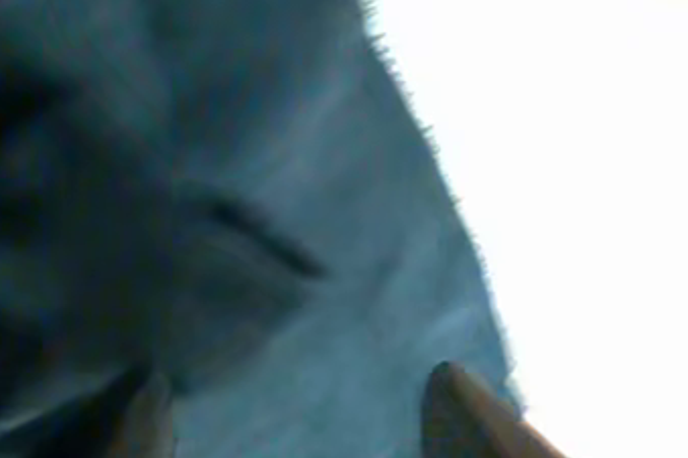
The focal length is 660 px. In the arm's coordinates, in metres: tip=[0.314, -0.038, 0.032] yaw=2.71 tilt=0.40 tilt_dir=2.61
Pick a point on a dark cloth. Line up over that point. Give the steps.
Dark cloth: pixel (43, 161)
Spot straight below the gripper: (216, 243)
Offset right in the image ≈ -0.027 m
Offset up in the image ≈ 0.024 m
Image right, in the arm's axes = (cos(yaw), sin(yaw)) = (cos(2.71), sin(2.71)) = (-0.908, 0.418)
Image up, in the arm's axes = (-sin(yaw), cos(yaw)) = (-0.418, -0.908)
Move = offset right × image right + offset up × image up = -0.027 × (-0.908, 0.418) + 0.024 × (-0.418, -0.908) = (0.014, -0.033) m
New position = tip + move = (0.314, -0.038) + (0.014, -0.033) = (0.328, -0.071) m
Length of the move = √(0.014² + (-0.033)²) = 0.036 m
Lined up to begin with (within 0.02 m)? 0.036 ≥ 0.02, so no
